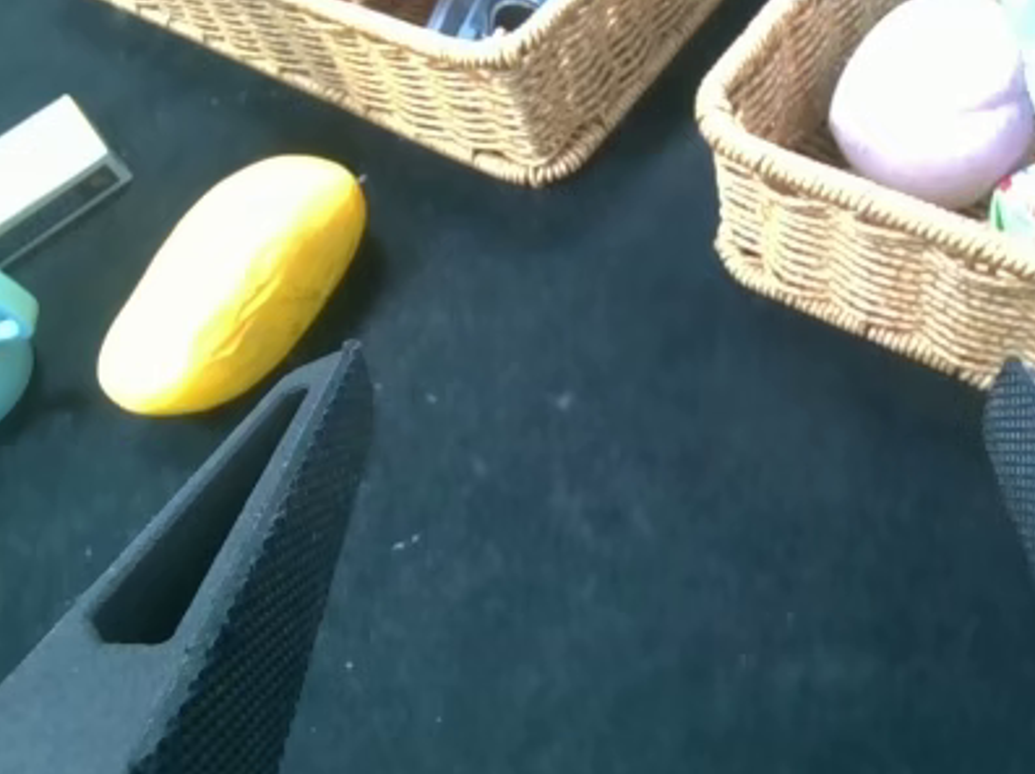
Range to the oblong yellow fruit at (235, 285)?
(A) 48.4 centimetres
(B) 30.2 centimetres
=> (B)
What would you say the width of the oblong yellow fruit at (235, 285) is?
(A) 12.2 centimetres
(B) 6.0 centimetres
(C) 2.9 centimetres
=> (B)
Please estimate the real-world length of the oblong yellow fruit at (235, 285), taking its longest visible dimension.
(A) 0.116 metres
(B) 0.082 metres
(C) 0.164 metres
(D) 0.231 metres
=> (A)
